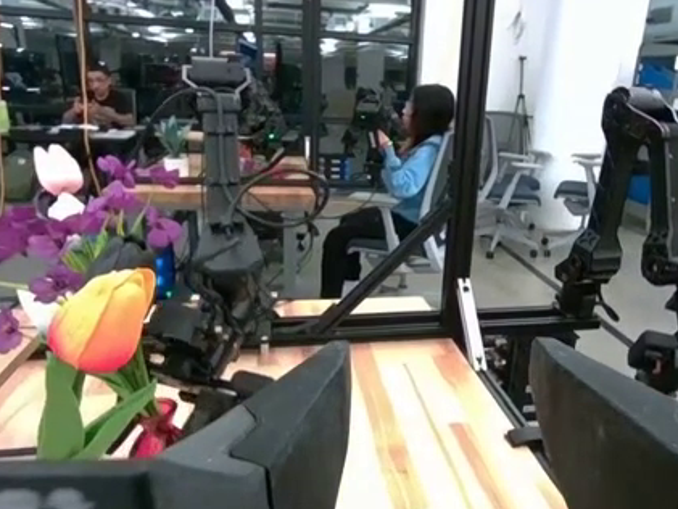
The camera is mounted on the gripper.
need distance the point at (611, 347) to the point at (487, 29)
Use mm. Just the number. 2344
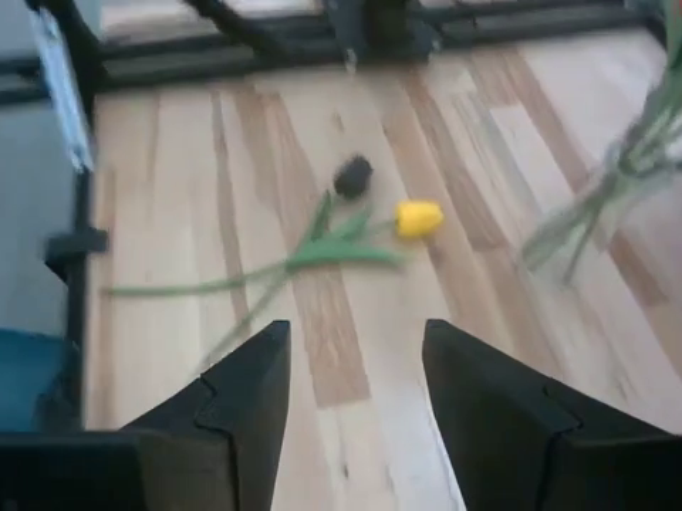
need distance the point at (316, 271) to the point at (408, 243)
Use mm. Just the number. 96
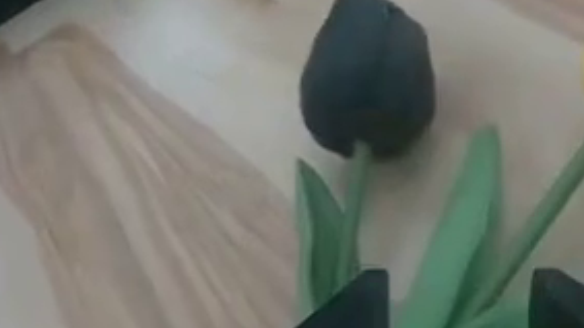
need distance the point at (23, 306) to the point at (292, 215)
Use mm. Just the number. 78
